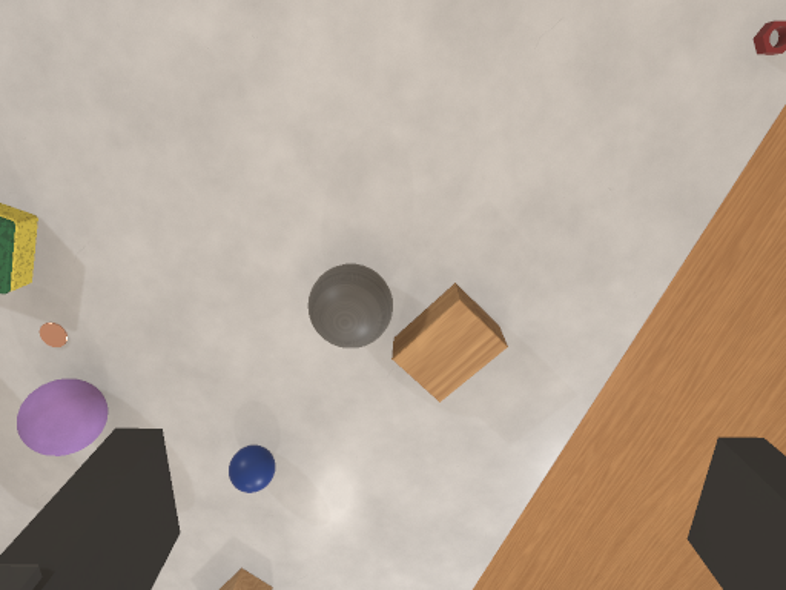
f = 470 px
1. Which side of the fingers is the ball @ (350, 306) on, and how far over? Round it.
Approximately 0.04 m to the left.
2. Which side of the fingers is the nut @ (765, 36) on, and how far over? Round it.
Approximately 0.24 m to the right.
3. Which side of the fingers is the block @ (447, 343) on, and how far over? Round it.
Approximately 0.04 m to the right.
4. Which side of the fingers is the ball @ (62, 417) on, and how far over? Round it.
Approximately 0.28 m to the left.
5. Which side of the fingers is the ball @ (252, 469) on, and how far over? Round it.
Approximately 0.13 m to the left.
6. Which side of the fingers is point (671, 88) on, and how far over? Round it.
Approximately 0.19 m to the right.
